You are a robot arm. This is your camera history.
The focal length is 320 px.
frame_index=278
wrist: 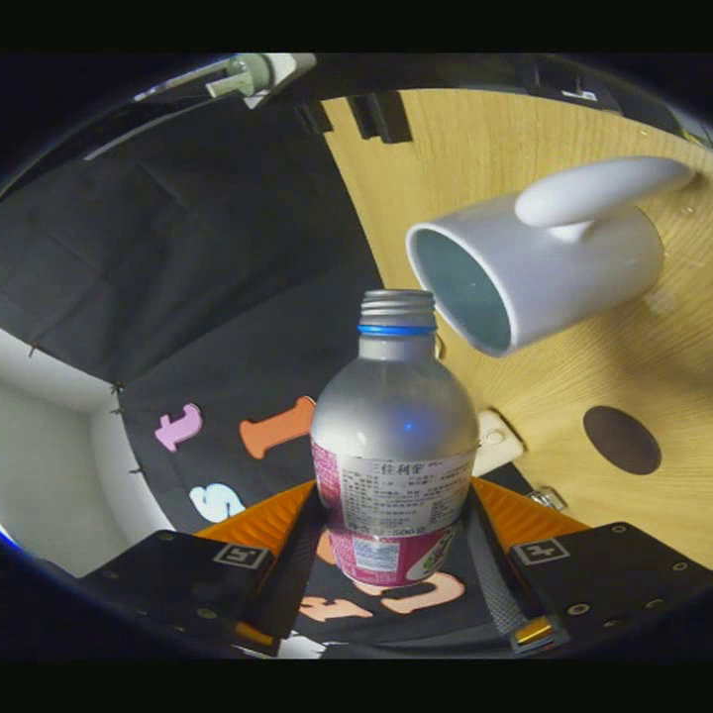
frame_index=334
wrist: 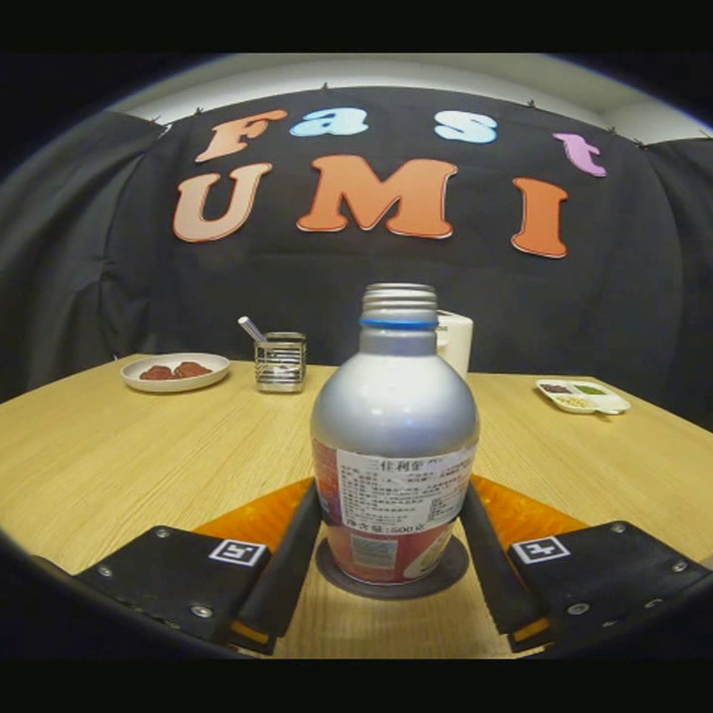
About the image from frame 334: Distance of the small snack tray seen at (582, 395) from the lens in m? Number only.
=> 0.528
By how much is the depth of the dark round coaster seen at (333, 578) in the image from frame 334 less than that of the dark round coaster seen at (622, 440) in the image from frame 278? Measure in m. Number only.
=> 0.062
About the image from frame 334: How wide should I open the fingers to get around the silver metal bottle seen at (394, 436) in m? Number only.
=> 0.059
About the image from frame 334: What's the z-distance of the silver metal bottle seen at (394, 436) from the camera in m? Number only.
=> 0.098
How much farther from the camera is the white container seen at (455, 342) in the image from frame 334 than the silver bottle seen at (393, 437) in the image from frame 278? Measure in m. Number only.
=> 0.385
